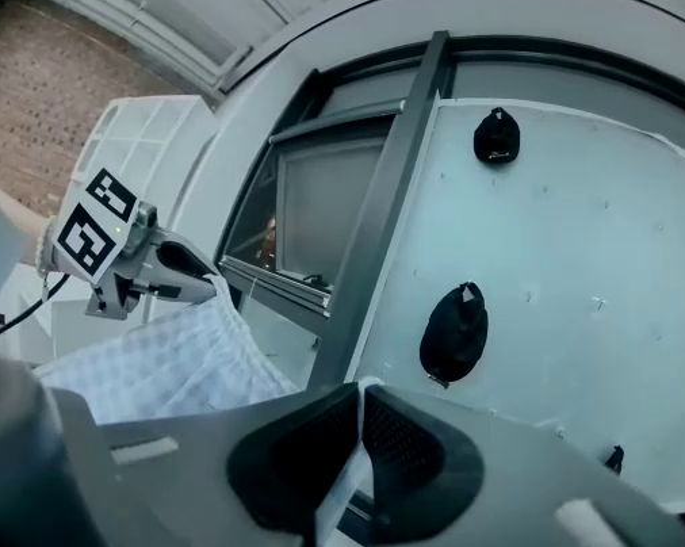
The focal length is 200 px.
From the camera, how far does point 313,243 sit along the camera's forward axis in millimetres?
1074

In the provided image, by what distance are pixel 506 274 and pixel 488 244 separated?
0.094 meters

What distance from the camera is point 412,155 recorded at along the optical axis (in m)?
0.563

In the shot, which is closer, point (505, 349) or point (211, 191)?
point (505, 349)

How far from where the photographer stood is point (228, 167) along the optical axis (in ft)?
3.269

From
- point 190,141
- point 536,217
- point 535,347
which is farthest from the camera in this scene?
point 190,141

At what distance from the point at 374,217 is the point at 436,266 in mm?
218

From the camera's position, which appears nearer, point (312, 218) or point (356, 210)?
point (356, 210)

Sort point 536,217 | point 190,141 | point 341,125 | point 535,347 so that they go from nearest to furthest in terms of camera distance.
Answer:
1. point 535,347
2. point 536,217
3. point 341,125
4. point 190,141

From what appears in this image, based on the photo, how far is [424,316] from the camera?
0.514m

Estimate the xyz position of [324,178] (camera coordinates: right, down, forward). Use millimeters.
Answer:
(-97, -483, 995)

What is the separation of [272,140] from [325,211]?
1.893ft

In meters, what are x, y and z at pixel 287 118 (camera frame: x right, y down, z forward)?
(-0.367, -0.992, 1.138)

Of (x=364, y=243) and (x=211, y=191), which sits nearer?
(x=364, y=243)

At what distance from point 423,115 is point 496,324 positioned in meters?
0.688

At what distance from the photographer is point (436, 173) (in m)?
0.588

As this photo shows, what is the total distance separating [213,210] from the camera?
100.2 cm

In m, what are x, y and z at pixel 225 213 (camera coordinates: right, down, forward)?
(-0.652, -0.335, 1.057)

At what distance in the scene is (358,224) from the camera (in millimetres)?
582

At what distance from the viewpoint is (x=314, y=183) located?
104.3 centimetres

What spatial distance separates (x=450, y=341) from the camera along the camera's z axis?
0.377m

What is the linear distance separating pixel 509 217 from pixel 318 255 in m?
0.837

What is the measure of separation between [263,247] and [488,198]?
45.68 inches
